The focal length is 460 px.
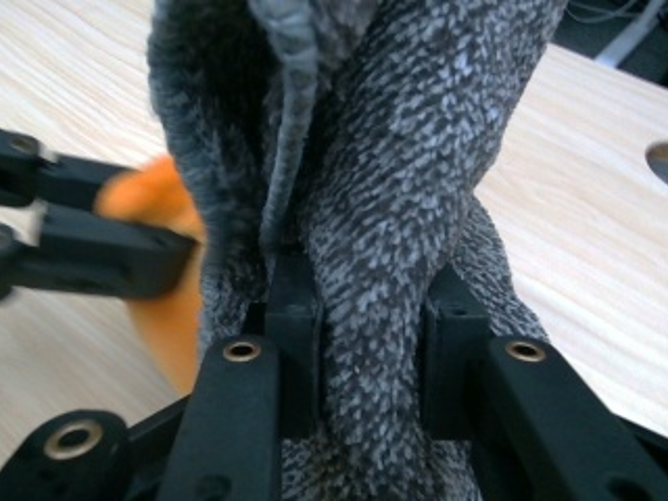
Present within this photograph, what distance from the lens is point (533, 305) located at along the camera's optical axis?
9.37 inches

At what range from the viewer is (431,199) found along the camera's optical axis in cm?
7.4

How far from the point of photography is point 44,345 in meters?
0.203

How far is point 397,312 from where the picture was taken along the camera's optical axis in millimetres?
74

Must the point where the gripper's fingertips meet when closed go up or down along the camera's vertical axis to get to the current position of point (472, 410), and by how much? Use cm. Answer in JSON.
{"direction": "down", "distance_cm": 1.9}

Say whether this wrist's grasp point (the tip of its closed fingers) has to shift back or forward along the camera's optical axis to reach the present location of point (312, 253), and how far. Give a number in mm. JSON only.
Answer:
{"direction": "back", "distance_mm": 29}

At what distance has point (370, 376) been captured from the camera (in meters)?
0.073

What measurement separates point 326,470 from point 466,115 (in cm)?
6.2

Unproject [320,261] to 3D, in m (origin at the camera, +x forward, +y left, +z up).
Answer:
(0.080, 0.002, -0.002)

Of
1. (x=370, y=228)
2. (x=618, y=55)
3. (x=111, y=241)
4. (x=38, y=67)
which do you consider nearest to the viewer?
(x=370, y=228)

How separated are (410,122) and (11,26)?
40.3 cm

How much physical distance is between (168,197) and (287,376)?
2.65 inches

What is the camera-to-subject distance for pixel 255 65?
7.9 centimetres

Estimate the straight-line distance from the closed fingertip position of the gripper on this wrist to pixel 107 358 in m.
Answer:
0.147

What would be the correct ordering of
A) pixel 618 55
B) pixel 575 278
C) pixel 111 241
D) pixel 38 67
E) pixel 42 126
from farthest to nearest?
pixel 618 55, pixel 38 67, pixel 42 126, pixel 575 278, pixel 111 241

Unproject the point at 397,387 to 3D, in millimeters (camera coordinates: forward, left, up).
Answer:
(74, -10, -22)

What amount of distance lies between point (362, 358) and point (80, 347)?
181 millimetres

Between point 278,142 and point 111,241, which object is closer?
point 278,142

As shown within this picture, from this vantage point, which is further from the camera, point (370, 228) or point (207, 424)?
point (370, 228)

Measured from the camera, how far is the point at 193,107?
0.250 feet

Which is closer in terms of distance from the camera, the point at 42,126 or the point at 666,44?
the point at 42,126

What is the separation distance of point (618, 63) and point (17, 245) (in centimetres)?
178.5

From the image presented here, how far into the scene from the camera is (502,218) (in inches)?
10.65

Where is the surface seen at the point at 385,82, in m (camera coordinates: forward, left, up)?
(0.073, -0.008, 0.027)

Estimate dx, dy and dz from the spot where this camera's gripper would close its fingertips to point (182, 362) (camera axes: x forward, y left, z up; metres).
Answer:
(0.002, 0.043, -0.022)

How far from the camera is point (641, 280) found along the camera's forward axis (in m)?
0.254

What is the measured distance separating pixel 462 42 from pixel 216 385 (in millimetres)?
62
